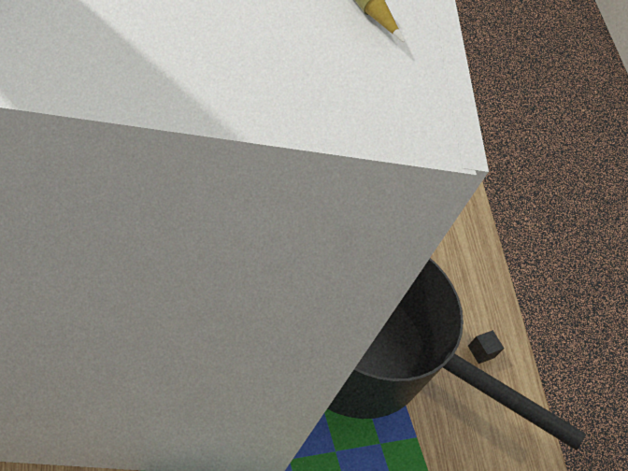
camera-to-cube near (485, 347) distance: 1147 mm
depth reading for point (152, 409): 830 mm
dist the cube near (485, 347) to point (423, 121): 638 mm
